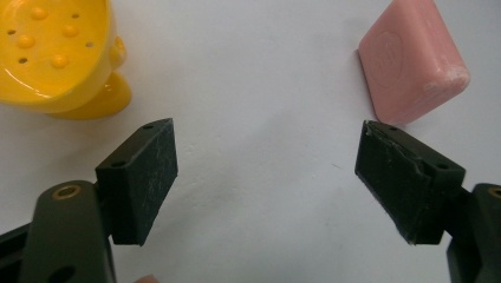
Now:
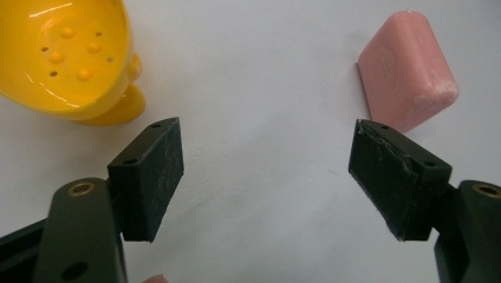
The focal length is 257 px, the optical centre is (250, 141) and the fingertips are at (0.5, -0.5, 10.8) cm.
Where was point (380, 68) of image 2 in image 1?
[384, 55]
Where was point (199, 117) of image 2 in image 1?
[191, 109]
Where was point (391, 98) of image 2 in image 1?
[397, 86]
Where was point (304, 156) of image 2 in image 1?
[305, 149]
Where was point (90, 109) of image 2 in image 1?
[65, 99]
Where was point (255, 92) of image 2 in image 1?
[252, 81]
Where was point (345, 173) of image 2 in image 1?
[350, 170]
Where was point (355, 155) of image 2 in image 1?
[362, 156]
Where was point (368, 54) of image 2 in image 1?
[370, 40]
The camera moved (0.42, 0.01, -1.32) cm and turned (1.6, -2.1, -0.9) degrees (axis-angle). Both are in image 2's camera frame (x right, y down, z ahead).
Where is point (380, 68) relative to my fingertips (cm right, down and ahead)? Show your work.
Match in image 1: (384, 55)
Lens distortion: small
With the camera's turn undone = (384, 55) rotated by (-1.6, 2.1, 0.9) degrees = (396, 63)
Parallax in x = 396 - 380 = 16 px
Pixels from centre = 396 - 250 = 146 px
Depth = (focal length × move right - pixels from centre × move ahead) / parallax = (257 × 0.42 - 146 × (-1.32)) / 16 = (107.94 - (-192.72)) / 16 = 300.66 / 16 = 18.8 cm
Right of the camera = (x - centre x) × depth / focal length = (380 - 250) × 18.8 / 257 = 9.5 cm
Down from the camera = (y - centre y) × depth / focal length = (68 - 141) × 18.8 / 257 = -5.3 cm
From the fingertips = (right, down, depth) - fingertips = (9.5, -5.3, 18.8) - (0.5, -0.5, 10.8) = (9.0, -4.8, 8.0) cm
Between the fingers? no
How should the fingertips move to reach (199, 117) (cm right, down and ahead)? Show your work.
Match in image 1: (191, 109)
Lens distortion: small
With the camera's turn undone = (191, 109) rotated by (-1.6, 2.1, 0.9) degrees = (201, 116)
Parallax in x = 201 - 199 = 2 px, too small to triangulate
Depth ≈ 17.7 cm
Right of the camera = (x - centre x) × depth / focal length = (199 - 250) × 17.7 / 257 = -3.5 cm
Down from the camera = (y - centre y) × depth / focal length = (117 - 141) × 17.7 / 257 = -1.7 cm
From the fingertips = (right, down, depth) - fingertips = (-3.5, -1.7, 17.7) - (0.5, -0.5, 10.8) = (-4.0, -1.2, 6.9) cm
Between the fingers? no
